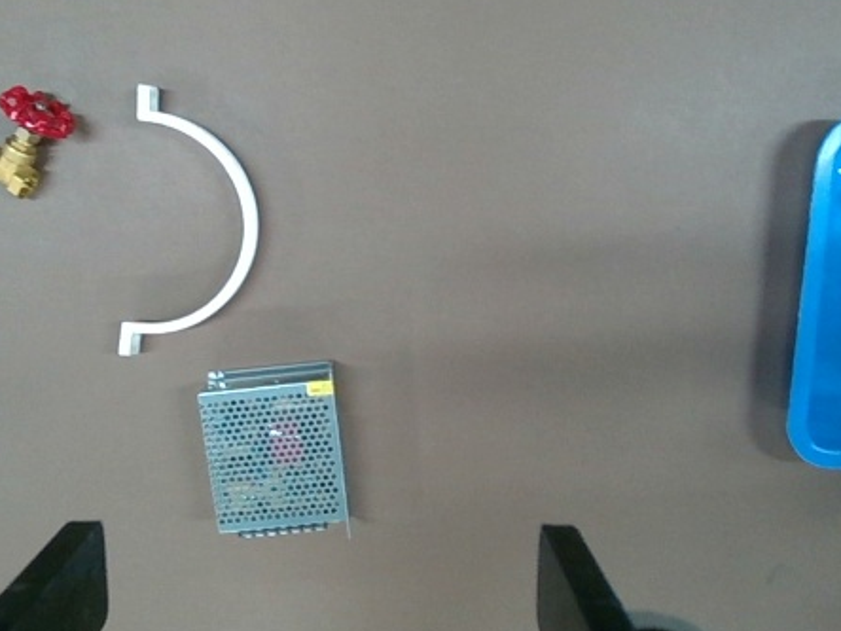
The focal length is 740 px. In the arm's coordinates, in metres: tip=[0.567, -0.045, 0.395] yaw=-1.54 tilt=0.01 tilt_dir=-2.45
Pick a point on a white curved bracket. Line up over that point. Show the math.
White curved bracket: pixel (148, 112)
Where the gripper would land: (351, 317)
Gap right in the picture ≈ -0.139 m
Gap up in the picture ≈ 0.152 m
Picture right, in the arm's axes = (cos(yaw), sin(yaw)) = (cos(-1.54), sin(-1.54)) = (0.031, -1.000)
Picture up, in the arm's axes = (-sin(yaw), cos(yaw)) = (1.000, 0.031)
Move = gap right × picture right + gap up × picture up = -0.139 × (0.031, -1.000) + 0.152 × (1.000, 0.031) = (0.148, 0.144) m
Goal = tip + move = (0.567, -0.045) + (0.148, 0.144) = (0.715, 0.099) m
Distance to move = √(0.148² + 0.144²) = 0.206 m
Lined up before moving (within 0.02 m)? 0.206 ≥ 0.02, so no
